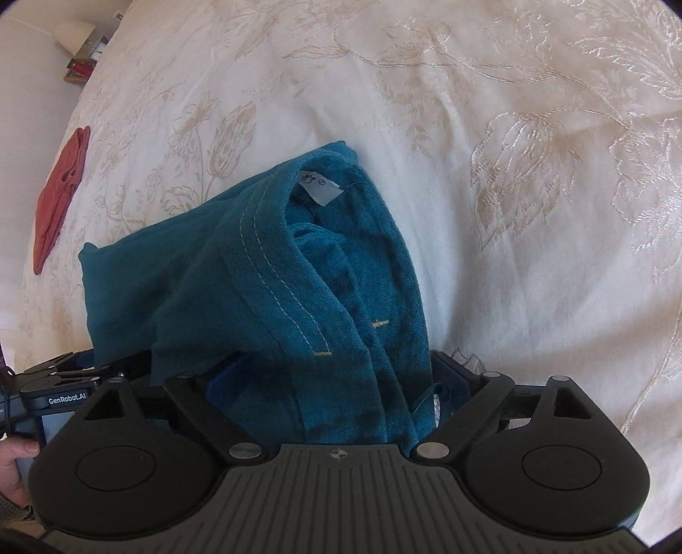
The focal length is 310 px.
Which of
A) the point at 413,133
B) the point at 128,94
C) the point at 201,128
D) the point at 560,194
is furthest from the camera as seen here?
the point at 128,94

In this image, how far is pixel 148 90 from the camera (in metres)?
0.321

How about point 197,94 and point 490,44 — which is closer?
point 490,44

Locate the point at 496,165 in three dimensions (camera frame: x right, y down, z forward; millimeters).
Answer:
(71, -54, 122)

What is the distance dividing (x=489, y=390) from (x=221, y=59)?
34.4 centimetres

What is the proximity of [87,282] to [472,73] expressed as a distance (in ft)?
1.118

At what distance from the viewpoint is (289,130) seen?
179 millimetres

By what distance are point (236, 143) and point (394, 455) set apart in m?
0.216

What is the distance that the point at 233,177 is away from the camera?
198mm

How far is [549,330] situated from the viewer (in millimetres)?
107

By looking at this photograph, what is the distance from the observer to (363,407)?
0.105 metres

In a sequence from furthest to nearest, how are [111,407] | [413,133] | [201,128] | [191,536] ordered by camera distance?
[201,128], [413,133], [111,407], [191,536]

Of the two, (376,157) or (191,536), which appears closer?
(191,536)

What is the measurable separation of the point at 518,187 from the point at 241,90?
0.216 meters

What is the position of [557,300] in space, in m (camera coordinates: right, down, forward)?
(0.089, 0.006, 0.106)

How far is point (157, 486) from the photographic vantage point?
4.2 cm

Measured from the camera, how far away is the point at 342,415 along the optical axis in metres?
0.107

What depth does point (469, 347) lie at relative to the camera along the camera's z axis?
0.400ft

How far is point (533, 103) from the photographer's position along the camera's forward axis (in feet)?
0.368

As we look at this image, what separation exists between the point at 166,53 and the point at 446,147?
1.552 ft

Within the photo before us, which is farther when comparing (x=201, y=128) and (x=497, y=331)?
(x=201, y=128)

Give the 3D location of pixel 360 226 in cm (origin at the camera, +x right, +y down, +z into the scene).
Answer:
(0.9, -2.3, 12.4)

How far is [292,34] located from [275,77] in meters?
0.053
